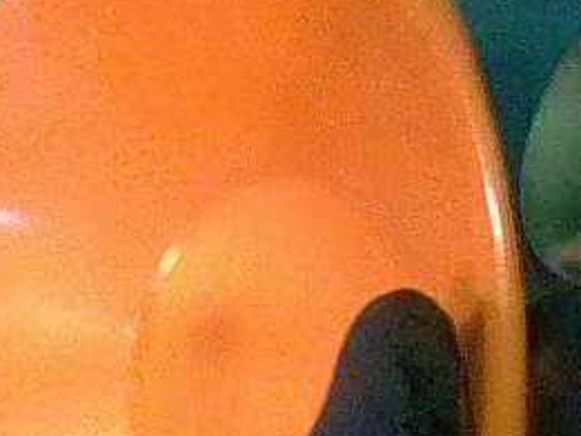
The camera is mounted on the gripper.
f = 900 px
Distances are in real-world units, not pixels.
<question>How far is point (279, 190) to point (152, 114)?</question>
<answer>Around 1.4 in.</answer>
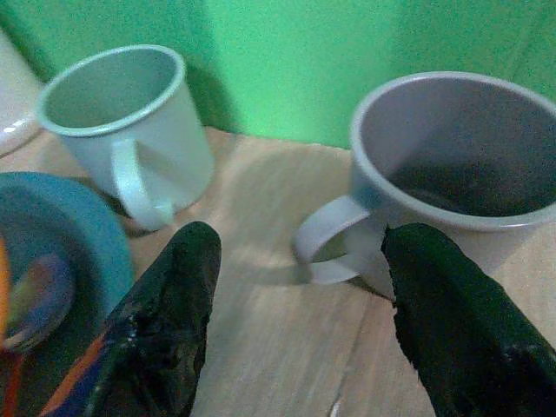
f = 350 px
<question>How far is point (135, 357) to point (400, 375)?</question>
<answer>Around 5.7 in.</answer>
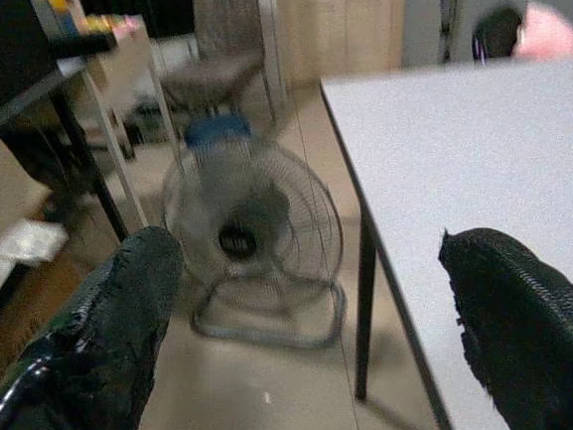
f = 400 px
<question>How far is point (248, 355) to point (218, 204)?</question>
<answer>Around 14.8 in.</answer>
